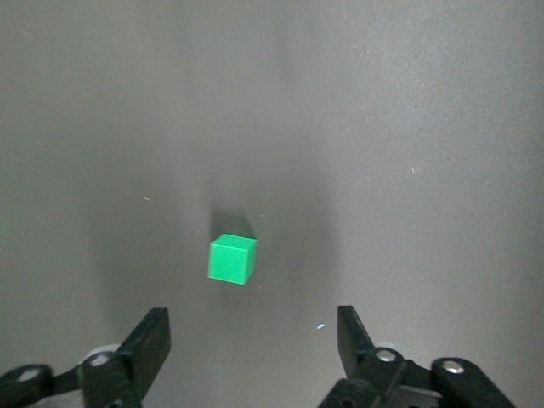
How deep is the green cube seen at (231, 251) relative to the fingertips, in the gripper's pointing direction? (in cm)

14.1 cm

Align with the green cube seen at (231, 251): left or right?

left

